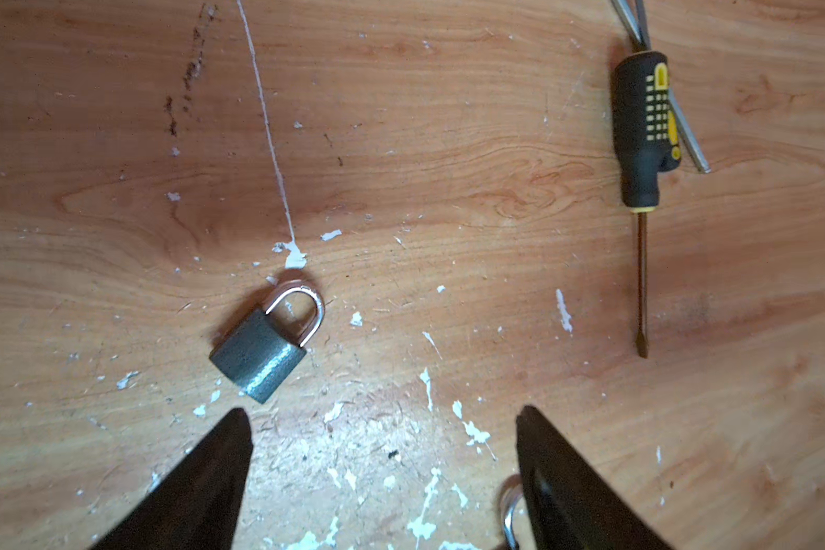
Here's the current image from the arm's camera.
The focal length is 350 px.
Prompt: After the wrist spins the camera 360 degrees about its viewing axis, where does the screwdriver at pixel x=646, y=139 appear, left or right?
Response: right

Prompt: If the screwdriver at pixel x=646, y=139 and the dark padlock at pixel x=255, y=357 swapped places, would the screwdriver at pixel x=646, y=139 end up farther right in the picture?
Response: no

